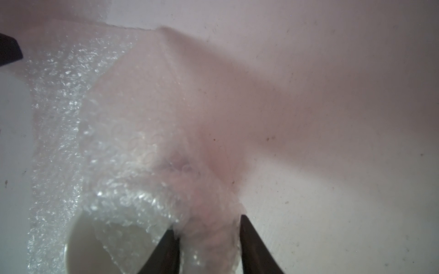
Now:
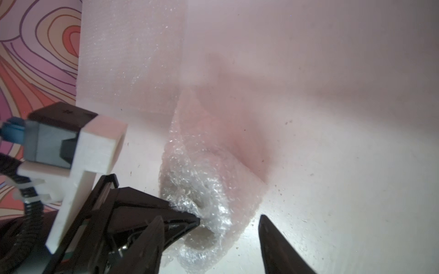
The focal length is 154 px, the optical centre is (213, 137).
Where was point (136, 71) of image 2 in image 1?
out of view
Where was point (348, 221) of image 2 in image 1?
[313, 251]
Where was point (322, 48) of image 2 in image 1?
[320, 54]
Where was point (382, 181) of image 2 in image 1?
[350, 213]
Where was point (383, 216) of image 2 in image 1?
[344, 245]
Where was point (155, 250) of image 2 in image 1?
on the gripper
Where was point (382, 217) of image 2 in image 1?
[343, 246]
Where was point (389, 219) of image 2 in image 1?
[348, 248]
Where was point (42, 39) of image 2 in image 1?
out of view
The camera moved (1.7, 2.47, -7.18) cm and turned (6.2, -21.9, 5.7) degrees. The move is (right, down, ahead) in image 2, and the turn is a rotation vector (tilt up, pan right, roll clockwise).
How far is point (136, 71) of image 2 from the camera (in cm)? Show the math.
Match in image 1: out of view, so can't triangulate
Depth: about 34.0 cm
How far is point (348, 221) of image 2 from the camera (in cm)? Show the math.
Match in image 1: (313, 251)
Lens distortion: small, but non-square pixels can throw off triangulation
Depth: about 16.5 cm
